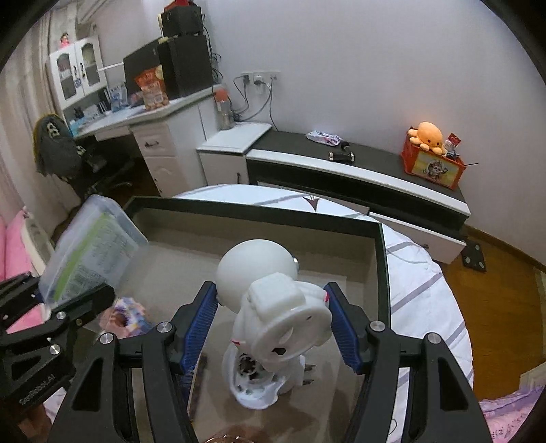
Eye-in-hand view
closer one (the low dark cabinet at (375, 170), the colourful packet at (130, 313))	The colourful packet
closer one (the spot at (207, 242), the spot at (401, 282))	The spot at (401, 282)
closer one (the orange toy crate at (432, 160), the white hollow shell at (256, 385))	The white hollow shell
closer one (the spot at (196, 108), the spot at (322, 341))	The spot at (322, 341)
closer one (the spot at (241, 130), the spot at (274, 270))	The spot at (274, 270)
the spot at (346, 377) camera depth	13 centimeters
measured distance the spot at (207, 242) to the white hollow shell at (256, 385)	17 centimeters
